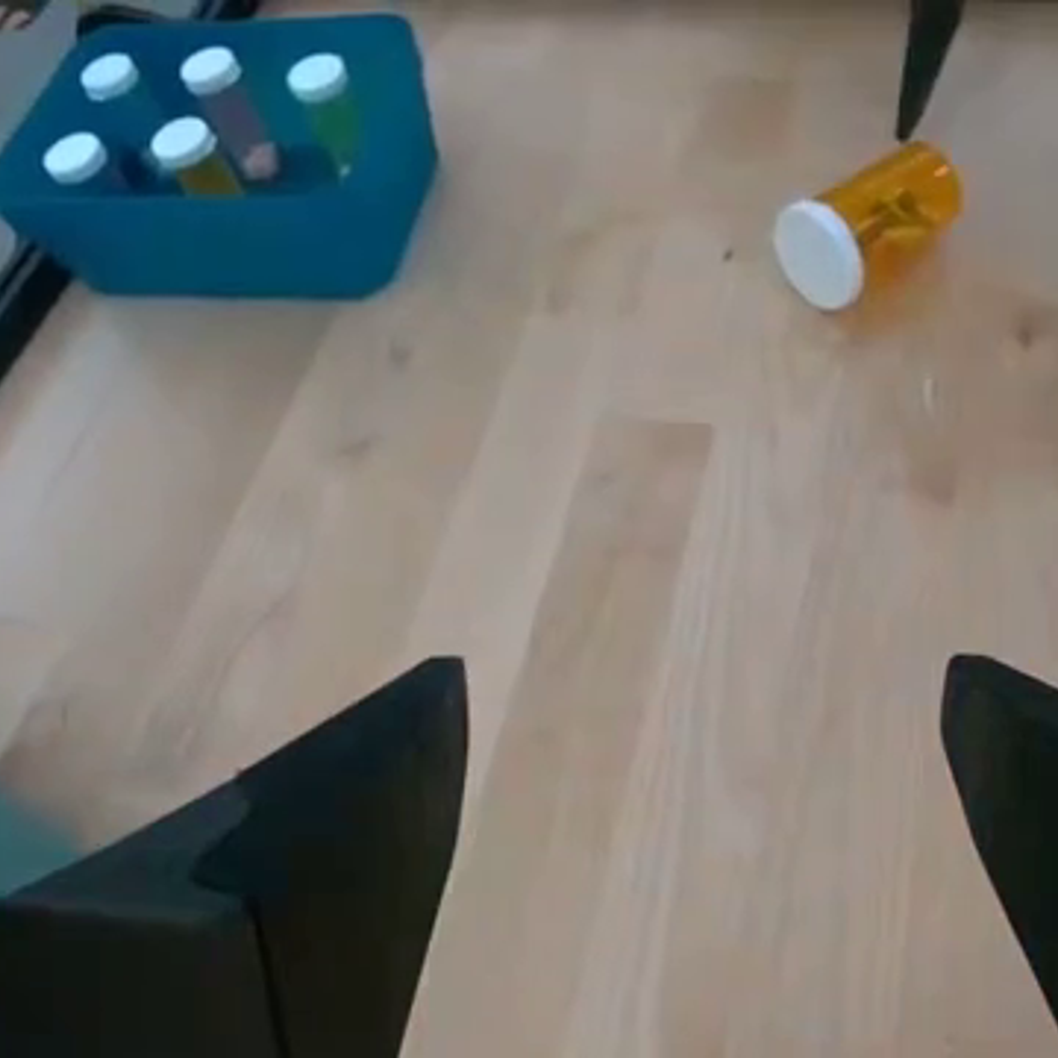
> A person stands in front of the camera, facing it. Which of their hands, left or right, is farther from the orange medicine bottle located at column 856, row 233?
right
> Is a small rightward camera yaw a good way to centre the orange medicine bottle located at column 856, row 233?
yes
